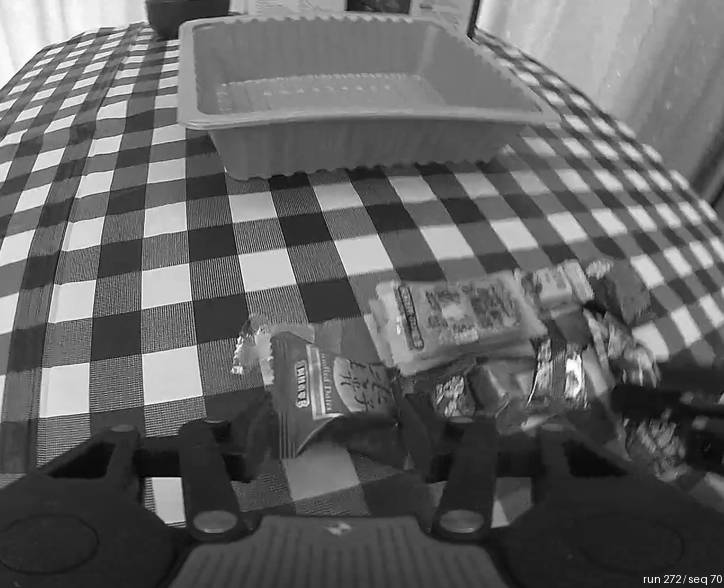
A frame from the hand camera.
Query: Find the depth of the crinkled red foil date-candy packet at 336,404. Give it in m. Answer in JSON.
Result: {"result_m": 0.144}
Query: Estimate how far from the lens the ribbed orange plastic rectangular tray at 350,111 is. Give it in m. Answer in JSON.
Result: {"result_m": 0.227}
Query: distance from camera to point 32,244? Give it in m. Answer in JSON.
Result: {"result_m": 0.210}
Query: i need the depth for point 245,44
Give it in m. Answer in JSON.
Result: {"result_m": 0.336}
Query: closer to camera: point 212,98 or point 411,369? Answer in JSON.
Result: {"result": "point 411,369"}
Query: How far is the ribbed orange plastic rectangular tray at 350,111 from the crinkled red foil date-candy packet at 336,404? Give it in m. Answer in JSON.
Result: {"result_m": 0.167}
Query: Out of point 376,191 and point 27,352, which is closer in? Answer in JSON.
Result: {"result": "point 27,352"}
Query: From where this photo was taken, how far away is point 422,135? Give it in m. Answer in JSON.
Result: {"result_m": 0.272}
